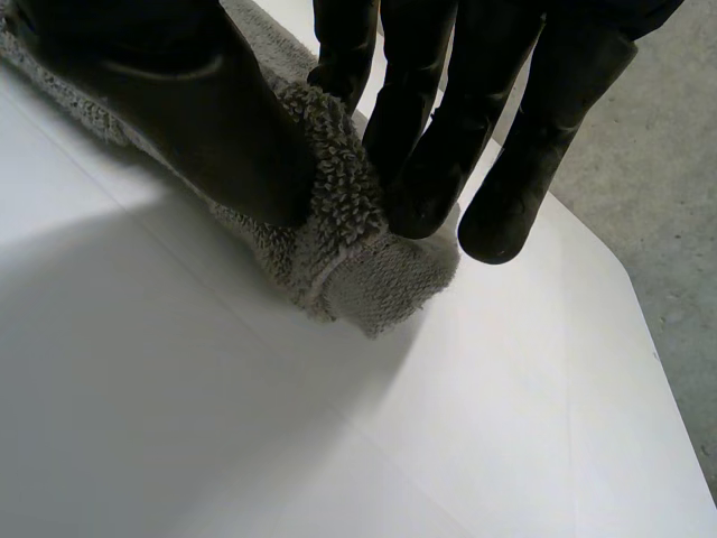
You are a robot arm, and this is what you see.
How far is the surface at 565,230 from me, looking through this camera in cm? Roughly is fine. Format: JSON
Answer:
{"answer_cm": 47}
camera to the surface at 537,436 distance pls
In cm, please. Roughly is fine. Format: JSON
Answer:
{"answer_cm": 19}
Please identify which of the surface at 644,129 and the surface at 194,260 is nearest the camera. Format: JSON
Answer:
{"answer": "surface at 194,260"}
